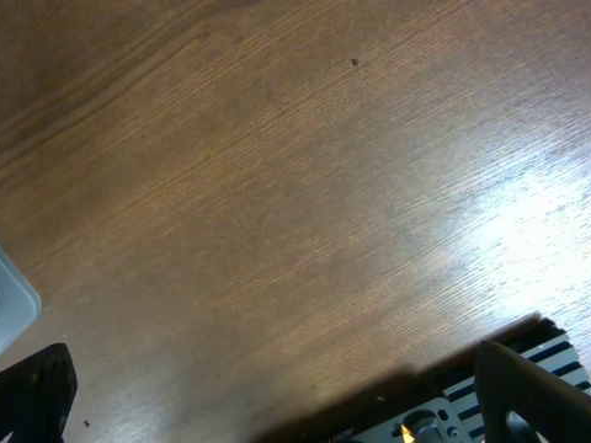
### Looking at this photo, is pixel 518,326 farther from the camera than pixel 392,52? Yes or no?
Yes.

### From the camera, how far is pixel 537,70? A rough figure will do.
Estimated at 29 centimetres.

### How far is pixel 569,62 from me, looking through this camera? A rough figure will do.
29 centimetres.

